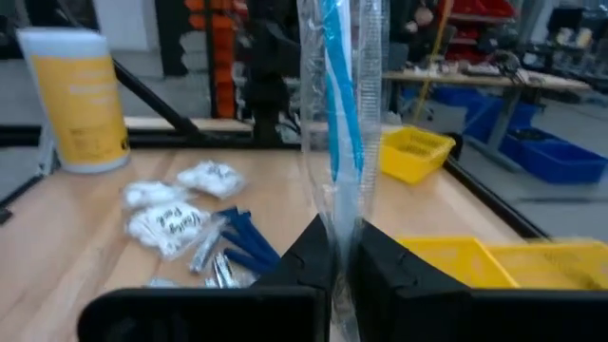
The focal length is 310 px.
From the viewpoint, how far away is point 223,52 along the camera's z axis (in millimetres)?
2515

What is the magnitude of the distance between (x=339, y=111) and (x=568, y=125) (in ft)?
15.919

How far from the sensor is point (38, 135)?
601mm

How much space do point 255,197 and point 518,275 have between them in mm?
359

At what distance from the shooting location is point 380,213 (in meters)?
0.471

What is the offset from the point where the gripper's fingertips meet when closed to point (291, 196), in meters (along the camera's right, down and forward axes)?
(-0.033, 0.020, 0.389)

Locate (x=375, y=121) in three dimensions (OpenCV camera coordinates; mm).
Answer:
(20, -15, 89)

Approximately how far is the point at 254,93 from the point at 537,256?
1.616 ft

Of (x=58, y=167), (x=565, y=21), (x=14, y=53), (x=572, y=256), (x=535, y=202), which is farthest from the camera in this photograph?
(x=565, y=21)

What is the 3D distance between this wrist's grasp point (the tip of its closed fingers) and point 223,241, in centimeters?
30.7

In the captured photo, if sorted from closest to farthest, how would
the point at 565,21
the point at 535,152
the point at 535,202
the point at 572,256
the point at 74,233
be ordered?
the point at 572,256 → the point at 74,233 → the point at 535,202 → the point at 535,152 → the point at 565,21

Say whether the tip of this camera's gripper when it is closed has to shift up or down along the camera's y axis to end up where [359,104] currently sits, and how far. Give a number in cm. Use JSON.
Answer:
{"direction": "up", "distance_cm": 3.8}

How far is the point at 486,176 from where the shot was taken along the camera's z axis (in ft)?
8.350

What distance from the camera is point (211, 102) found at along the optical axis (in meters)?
2.733

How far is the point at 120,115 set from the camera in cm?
51.1

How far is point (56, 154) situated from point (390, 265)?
0.633 meters

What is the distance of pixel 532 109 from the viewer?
305.8 cm

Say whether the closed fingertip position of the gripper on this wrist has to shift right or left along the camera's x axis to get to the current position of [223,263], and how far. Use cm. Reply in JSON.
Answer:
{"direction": "left", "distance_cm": 10.2}

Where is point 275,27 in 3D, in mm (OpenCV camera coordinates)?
(-39, -193, 407)

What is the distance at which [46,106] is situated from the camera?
465 millimetres

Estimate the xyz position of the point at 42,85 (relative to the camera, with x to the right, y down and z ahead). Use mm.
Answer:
(-387, -127, 447)

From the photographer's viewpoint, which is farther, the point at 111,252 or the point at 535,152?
the point at 535,152

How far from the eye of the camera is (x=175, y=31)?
3525 mm

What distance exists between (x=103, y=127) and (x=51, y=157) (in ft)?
0.369

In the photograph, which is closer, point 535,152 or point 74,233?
point 74,233

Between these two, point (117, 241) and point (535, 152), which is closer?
point (117, 241)

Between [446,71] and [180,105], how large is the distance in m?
2.656
